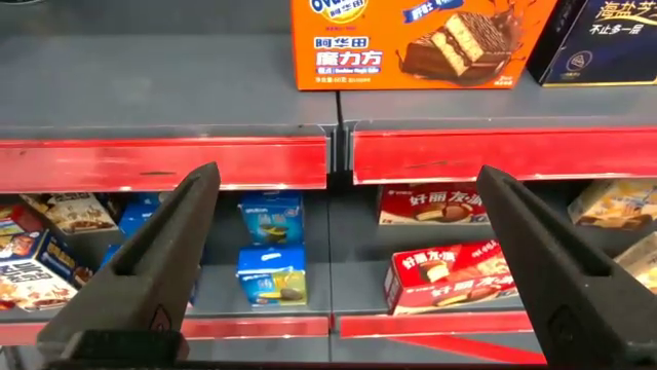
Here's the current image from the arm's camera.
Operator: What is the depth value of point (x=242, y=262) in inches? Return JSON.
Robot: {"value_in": 18.8}
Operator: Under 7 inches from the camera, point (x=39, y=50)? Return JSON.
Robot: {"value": false}
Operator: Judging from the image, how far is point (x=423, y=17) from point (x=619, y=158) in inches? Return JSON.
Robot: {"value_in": 7.2}
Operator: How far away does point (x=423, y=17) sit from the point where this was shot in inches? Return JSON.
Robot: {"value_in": 8.9}
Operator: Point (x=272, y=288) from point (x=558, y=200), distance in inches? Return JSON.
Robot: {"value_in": 23.2}
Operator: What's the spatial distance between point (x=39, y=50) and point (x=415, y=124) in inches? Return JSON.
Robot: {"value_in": 14.0}
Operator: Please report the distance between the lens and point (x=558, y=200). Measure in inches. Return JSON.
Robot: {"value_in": 26.5}
